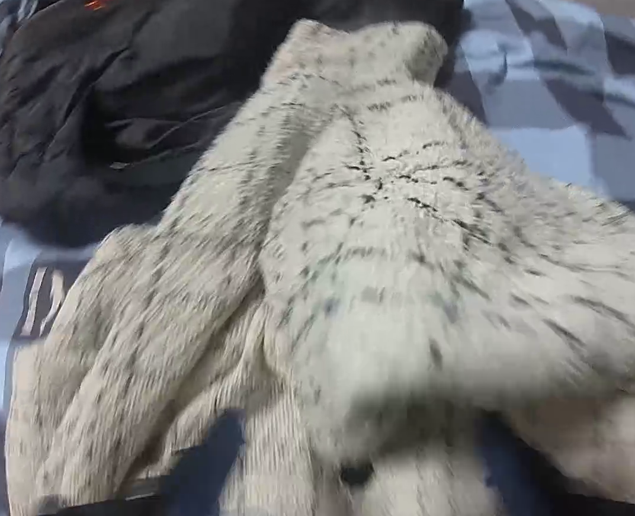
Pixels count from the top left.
Does the gap between the lens and the spot at pixel [609, 70] exceed 6 inches? Write 1 for yes and 0 for no. 1
Please compute the straight-line distance between the spot at pixel [454, 77] and the spot at pixel [208, 48]. Give it in inches. A rough figure will do. Say it as you would aloud. Seven inches.
Is the spot at pixel [110, 92] nearer the camera than the spot at pixel [383, 42], or is it the reverse? The spot at pixel [383, 42].
Can you tell how far the spot at pixel [619, 181] is from the camera, in inches? A rough figure will do. Say it as you would aloud. Seven inches.
